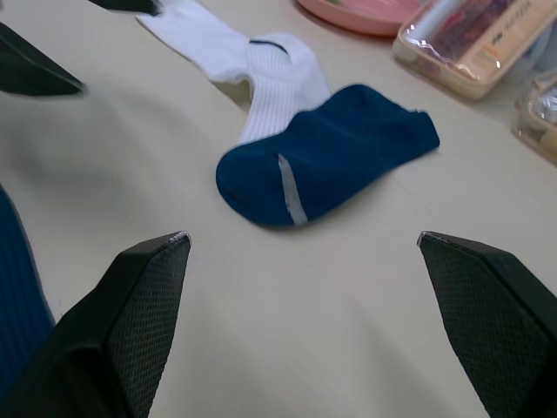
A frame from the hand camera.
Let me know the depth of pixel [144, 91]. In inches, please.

That's 10.0 inches.

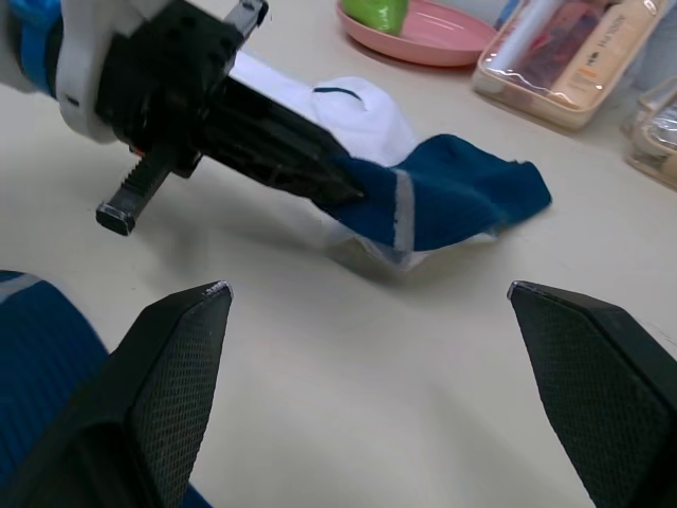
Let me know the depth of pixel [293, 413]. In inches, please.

That's 6.1 inches.

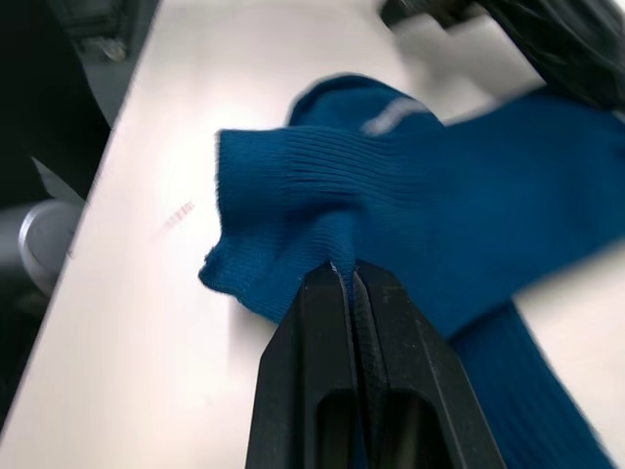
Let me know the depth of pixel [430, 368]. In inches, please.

That's 2.4 inches.

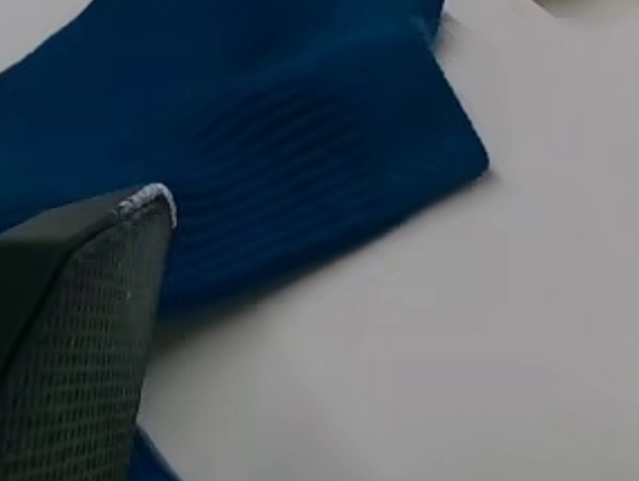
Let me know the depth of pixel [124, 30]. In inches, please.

That's 7.3 inches.

